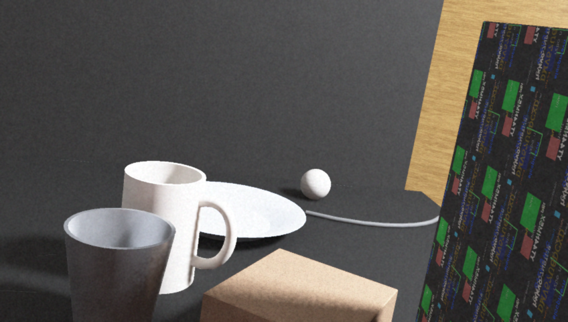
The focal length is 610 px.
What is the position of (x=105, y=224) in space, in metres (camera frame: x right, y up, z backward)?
(-0.140, -0.050, -0.476)

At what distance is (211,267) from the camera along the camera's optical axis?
21.16 inches

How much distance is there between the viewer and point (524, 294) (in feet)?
1.035

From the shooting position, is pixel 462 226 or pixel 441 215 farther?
pixel 441 215

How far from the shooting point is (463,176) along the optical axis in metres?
0.411

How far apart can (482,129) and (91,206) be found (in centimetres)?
47.5

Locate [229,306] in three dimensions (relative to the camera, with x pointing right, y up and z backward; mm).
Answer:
(-40, -107, -447)

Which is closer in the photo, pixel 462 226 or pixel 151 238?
pixel 462 226

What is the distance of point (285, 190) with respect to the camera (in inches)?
34.60

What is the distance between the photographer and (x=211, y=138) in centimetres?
99.3

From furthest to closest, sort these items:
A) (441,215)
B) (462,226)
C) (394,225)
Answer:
(394,225) > (441,215) > (462,226)

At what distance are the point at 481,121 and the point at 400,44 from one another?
2.094 ft

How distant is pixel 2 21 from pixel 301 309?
0.686 meters

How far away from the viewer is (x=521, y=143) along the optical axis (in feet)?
1.112

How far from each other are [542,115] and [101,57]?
747 millimetres

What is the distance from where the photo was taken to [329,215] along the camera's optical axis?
78.0cm

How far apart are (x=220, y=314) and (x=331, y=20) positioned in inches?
25.07

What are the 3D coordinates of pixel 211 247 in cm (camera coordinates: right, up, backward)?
(-7.6, -9.1, -63.9)

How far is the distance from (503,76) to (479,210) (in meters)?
0.084

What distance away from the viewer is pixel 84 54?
0.922 m

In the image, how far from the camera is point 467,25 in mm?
2722

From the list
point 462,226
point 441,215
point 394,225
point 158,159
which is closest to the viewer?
point 462,226
